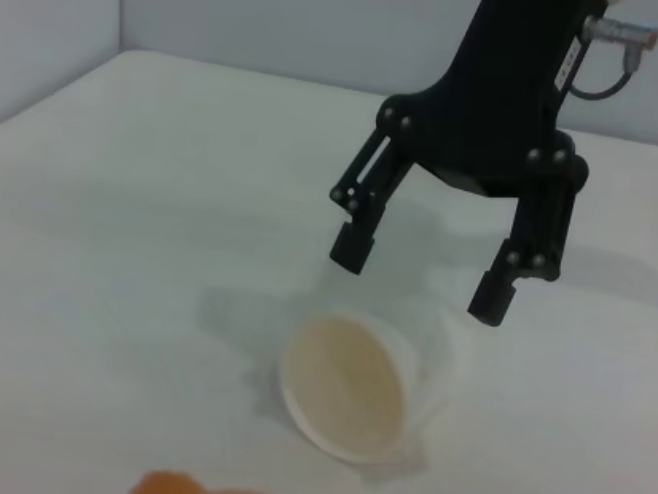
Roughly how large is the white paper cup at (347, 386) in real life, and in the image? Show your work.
Real span ~ 9.5 cm
Endpoints: (281, 388), (451, 385)
Apparent span = sqrt((451 - 281)**2 + (388 - 385)**2) = 170 px
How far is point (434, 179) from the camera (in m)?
0.76
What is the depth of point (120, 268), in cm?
59.5
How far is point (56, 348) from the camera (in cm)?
51.6
